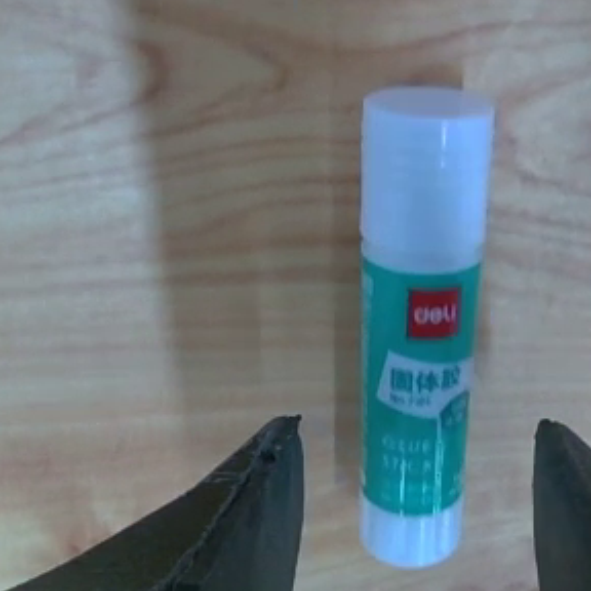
Prompt: Find the true width of the green glue stick. Answer in centimetres. Roughly is fine.
Response: 2 cm

